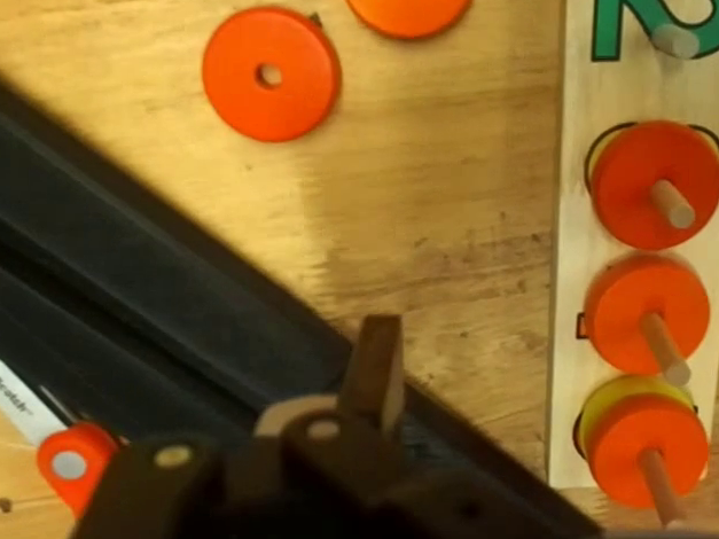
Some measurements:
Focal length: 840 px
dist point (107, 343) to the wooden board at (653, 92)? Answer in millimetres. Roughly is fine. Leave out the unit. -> 172
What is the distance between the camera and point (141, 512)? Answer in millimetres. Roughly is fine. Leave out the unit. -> 102
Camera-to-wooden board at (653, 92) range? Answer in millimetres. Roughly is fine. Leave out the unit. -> 224
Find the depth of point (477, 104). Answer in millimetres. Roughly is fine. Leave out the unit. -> 241
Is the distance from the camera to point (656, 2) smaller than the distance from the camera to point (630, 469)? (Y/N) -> Y
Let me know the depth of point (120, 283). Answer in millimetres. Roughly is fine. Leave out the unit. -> 249
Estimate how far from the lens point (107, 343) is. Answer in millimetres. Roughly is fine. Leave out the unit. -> 257
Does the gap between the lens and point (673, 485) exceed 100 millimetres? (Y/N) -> Y
